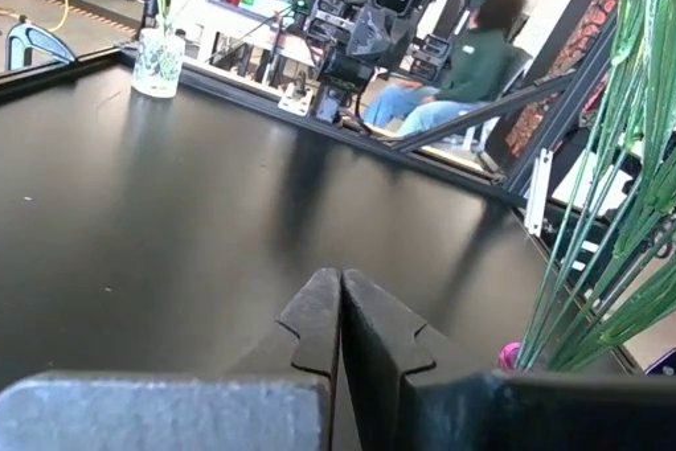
### Could you tell me whether the vase located at <158, 68> would fit into a gap 14 cm wide? Reply YES or NO.
YES

### How long do you think the vase located at <158, 68> is? In cm, please. Tell me briefly.
Looks like 9.2 cm.

### Report the depth value at the vase located at <158, 68>. In cm, please. Tell me briefly.
About 62.7 cm.

